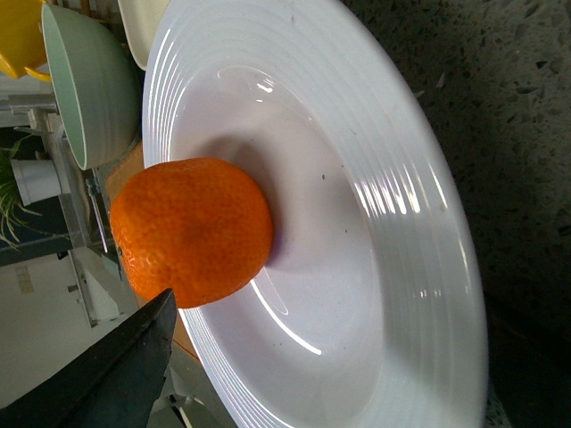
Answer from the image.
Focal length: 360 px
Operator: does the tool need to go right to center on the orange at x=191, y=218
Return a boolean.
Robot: False
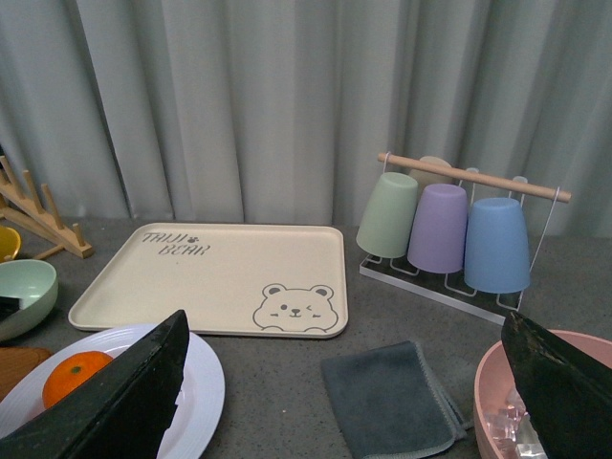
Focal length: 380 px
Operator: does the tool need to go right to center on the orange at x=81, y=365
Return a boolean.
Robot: False
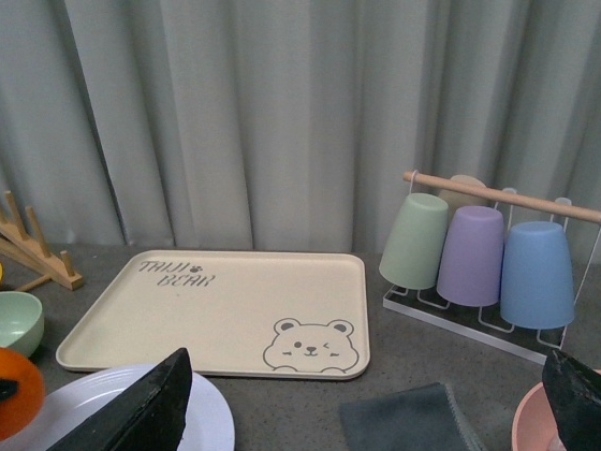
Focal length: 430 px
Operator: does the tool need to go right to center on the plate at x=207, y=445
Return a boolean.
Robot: False
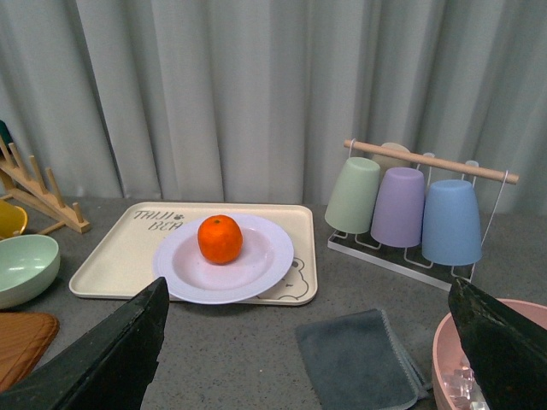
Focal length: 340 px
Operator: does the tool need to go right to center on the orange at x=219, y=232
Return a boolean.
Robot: False
